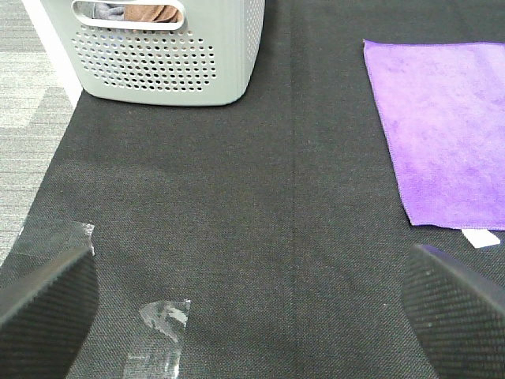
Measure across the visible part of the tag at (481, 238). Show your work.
Actual size ≈ 2.9 cm
Edges: (466, 238), (498, 238)
Size in the image = 498 - 466 = 32 px
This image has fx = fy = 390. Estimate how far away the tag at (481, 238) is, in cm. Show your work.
Depth = focal length × actual size / size in the image = 390 × 2.9 / 32 = 35.3 cm
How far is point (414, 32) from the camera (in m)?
0.59
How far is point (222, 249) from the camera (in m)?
0.37
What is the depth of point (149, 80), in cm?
45.9
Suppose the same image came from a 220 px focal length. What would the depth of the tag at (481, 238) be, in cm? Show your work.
Depth = focal length × actual size / size in the image = 220 × 2.9 / 32 = 19.9 cm
